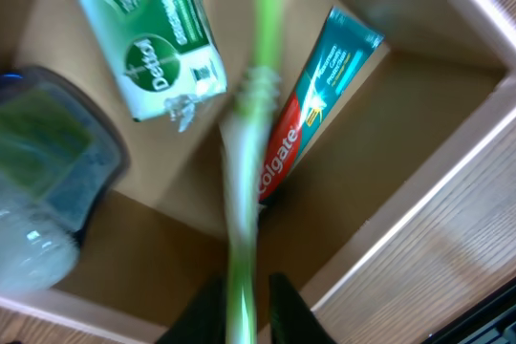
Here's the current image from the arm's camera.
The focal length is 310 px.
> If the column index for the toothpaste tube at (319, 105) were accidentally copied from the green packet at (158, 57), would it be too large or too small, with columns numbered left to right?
too small
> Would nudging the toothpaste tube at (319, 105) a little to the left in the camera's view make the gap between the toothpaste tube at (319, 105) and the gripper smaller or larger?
smaller
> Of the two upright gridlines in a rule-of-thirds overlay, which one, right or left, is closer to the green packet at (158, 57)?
left
